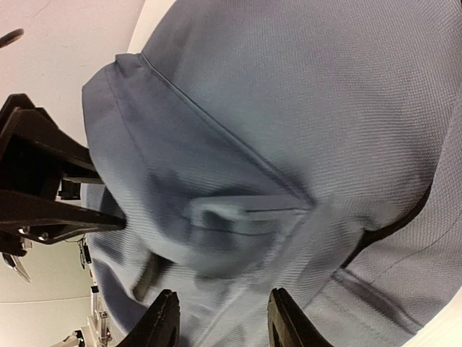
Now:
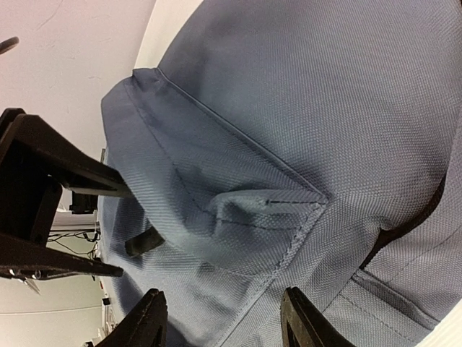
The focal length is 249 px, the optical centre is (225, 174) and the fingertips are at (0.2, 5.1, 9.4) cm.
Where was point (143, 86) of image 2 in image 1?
[125, 72]
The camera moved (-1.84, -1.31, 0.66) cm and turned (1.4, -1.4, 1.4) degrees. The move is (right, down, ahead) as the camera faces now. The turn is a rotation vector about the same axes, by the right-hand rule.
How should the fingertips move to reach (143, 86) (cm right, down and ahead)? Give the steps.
Same point in image 1: (125, 72)
Lens distortion: too large to triangulate
Depth ≈ 19.6 cm
Right of the camera ≈ -7.0 cm
Down from the camera ≈ -7.5 cm
Offset = (right, down, depth) − fingertips = (-7.0, -7.5, 19.6) − (0.2, 5.1, 9.4) = (-7.2, -12.6, 10.2) cm
Between the fingers? no
